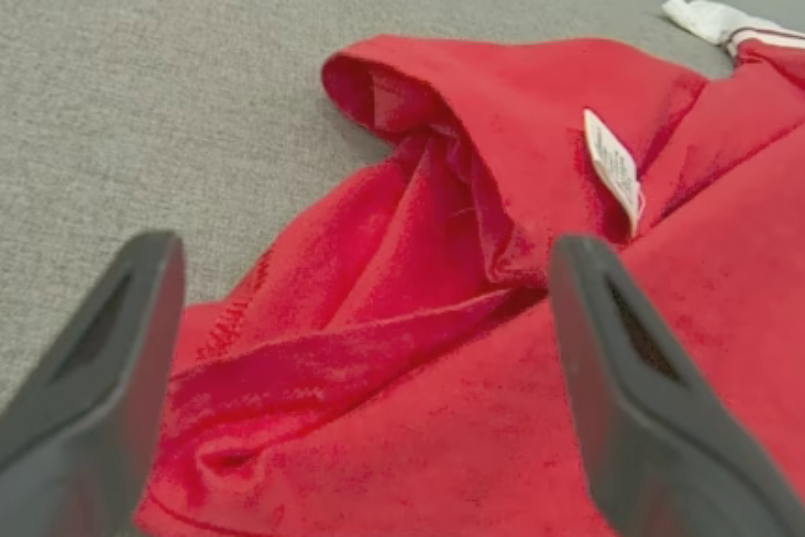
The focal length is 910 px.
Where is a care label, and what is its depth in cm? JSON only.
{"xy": [616, 171], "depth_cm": 25.3}
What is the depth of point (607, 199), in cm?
24.7
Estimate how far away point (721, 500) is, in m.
0.071
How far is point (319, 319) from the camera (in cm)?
21.1
